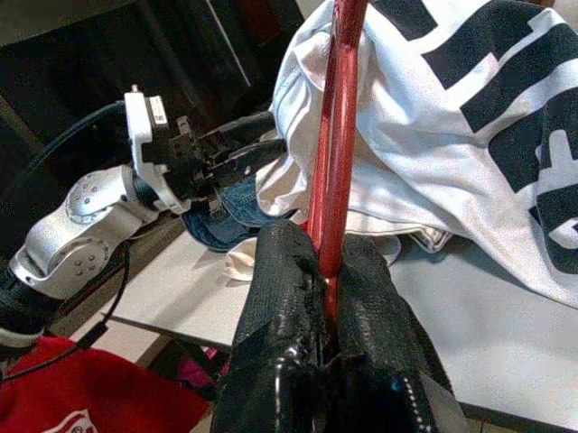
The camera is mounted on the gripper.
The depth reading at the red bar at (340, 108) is 72 mm.
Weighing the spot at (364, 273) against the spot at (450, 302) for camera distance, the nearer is the spot at (364, 273).
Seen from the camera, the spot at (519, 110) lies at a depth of 236 mm.
